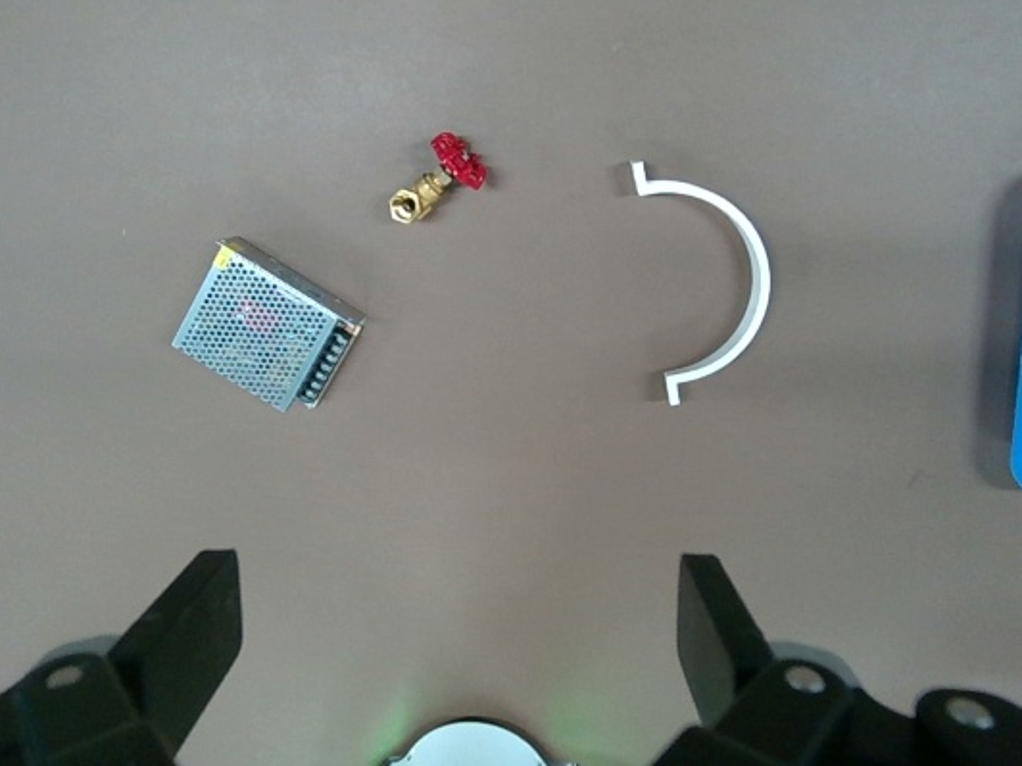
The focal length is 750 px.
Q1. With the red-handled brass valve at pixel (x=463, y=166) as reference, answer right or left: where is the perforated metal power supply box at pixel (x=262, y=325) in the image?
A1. Left

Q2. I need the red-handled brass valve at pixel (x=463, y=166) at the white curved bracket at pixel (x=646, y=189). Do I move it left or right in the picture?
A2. Right

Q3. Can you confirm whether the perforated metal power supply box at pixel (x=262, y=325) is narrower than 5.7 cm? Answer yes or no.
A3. No

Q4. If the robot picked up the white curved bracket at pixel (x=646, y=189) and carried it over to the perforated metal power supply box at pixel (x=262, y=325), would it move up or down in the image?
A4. Down

